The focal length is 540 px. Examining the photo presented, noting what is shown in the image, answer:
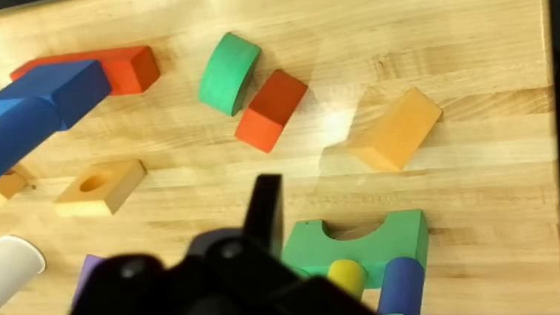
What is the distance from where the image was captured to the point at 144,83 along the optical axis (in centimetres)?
55.3

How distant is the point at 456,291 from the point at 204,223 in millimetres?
314

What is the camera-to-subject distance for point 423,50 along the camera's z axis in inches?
18.35

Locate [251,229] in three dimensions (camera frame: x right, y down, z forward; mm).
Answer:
(-6, 17, 126)

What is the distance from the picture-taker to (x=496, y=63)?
45.1 cm

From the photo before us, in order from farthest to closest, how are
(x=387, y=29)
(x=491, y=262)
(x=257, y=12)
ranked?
1. (x=491, y=262)
2. (x=257, y=12)
3. (x=387, y=29)

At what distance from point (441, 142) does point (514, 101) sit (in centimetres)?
7.9

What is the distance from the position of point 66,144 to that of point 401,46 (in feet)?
1.381

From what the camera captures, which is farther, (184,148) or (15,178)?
(15,178)

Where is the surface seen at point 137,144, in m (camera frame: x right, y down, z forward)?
(-0.162, -0.015, 0.641)

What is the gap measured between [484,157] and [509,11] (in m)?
0.147

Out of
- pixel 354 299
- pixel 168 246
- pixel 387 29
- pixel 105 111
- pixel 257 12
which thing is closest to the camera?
pixel 354 299

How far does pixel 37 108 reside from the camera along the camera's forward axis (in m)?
0.474

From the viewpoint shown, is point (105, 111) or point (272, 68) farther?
point (105, 111)

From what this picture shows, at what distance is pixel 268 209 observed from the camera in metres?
0.134

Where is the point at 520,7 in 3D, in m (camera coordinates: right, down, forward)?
(0.195, -0.122, 0.418)

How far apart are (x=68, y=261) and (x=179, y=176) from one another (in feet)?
0.915

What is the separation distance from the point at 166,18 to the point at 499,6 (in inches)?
12.13

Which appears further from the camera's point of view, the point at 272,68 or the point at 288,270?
the point at 272,68

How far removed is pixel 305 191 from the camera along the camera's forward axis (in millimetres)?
606

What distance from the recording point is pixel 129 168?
0.649 meters

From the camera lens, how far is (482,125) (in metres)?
0.488

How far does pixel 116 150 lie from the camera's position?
0.655m
